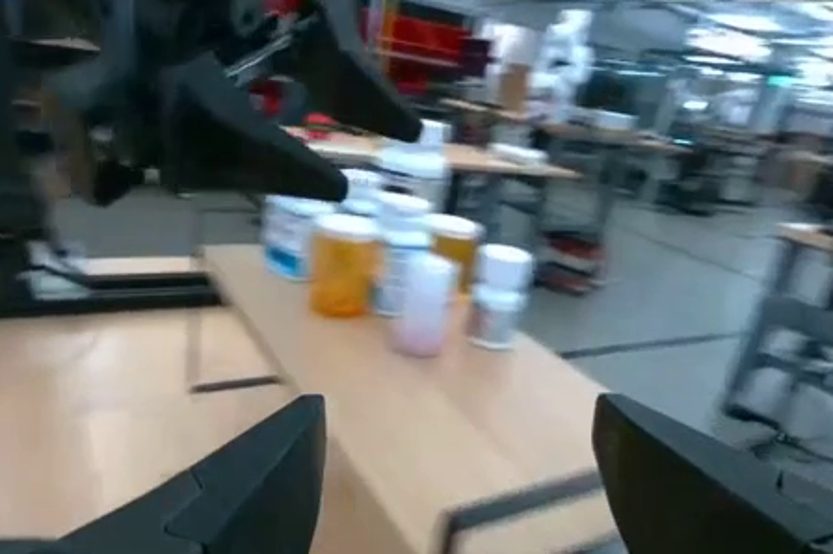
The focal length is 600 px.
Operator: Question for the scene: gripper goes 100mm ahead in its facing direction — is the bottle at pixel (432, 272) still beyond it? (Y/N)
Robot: Y
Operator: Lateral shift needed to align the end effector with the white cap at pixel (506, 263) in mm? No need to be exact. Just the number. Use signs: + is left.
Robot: -60
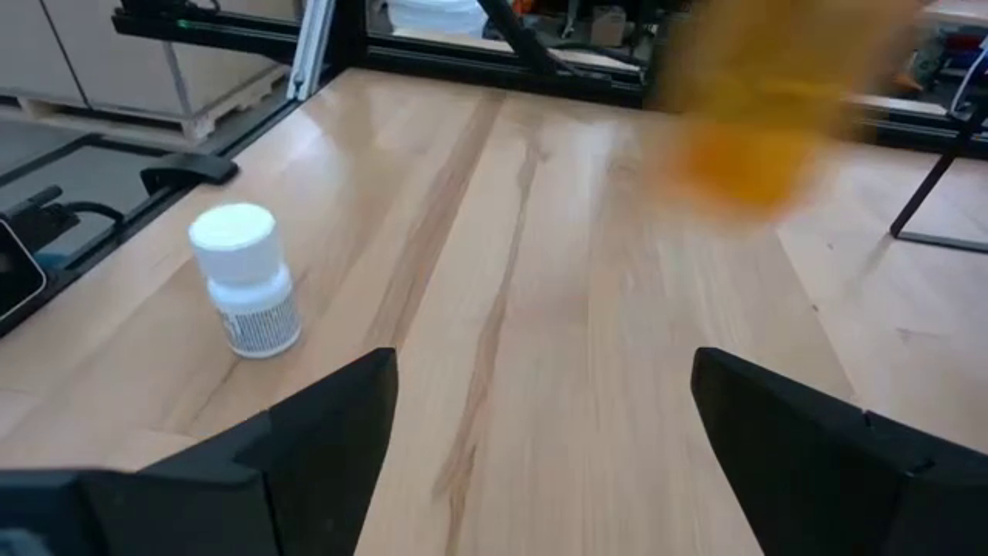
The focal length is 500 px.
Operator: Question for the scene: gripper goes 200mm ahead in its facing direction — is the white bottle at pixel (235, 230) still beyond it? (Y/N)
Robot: N
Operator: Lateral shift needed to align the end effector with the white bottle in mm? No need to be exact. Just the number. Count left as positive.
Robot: 118
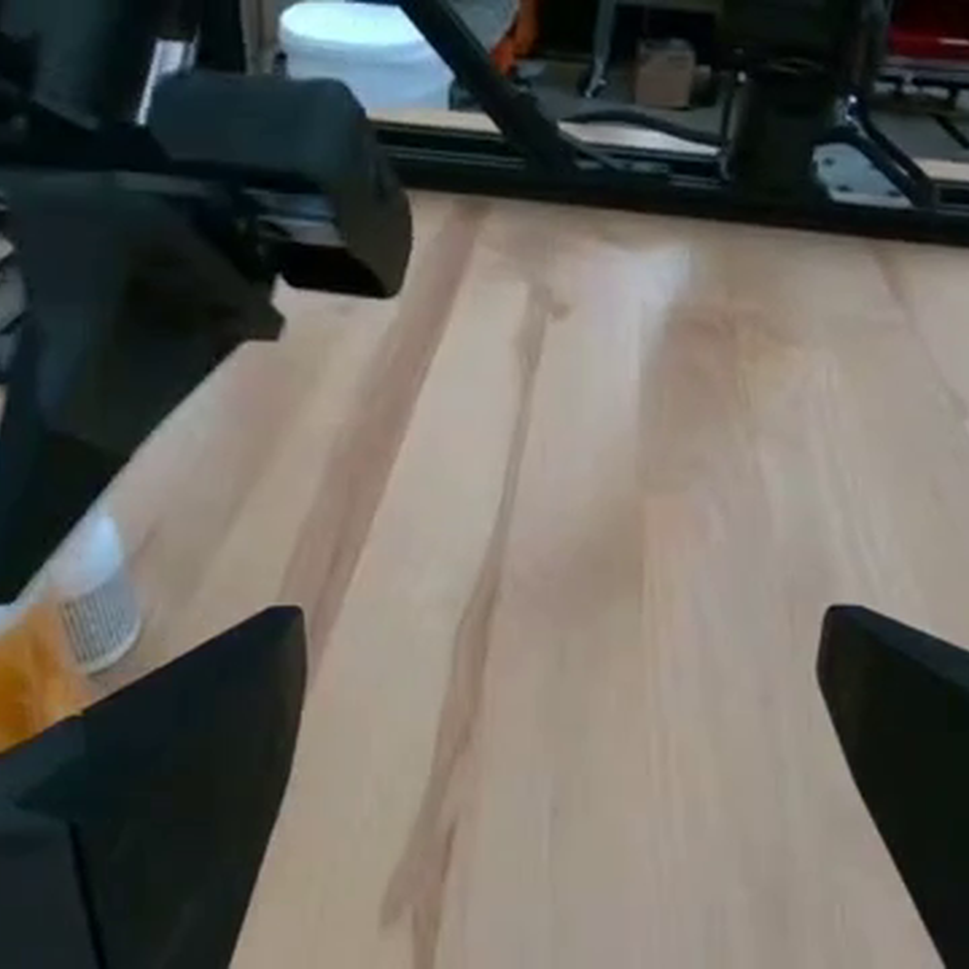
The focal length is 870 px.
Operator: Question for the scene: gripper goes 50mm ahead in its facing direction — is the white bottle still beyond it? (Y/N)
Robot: Y
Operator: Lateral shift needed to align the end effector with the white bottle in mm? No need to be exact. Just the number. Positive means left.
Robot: 111
